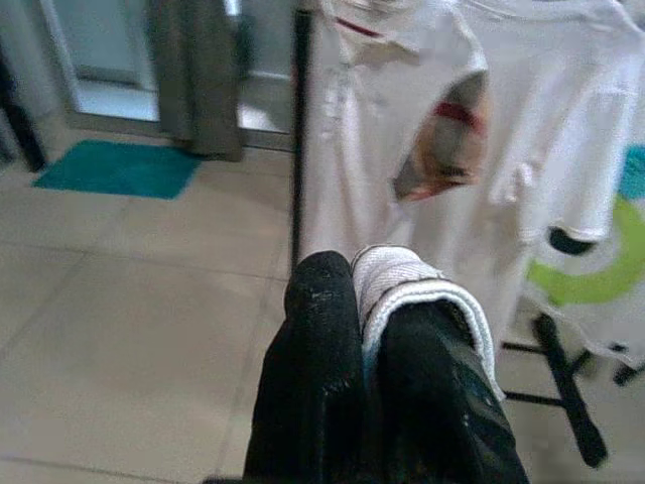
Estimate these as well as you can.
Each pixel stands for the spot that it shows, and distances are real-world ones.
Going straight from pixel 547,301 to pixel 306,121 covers 641 millimetres.
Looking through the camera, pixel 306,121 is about 631 millimetres away.
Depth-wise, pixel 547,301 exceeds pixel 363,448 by 814 millimetres.
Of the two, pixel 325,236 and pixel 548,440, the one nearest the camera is pixel 325,236.
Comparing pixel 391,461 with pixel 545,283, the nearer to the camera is pixel 391,461.
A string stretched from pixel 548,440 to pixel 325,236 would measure 654 millimetres.
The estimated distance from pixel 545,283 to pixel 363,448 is 923 millimetres.
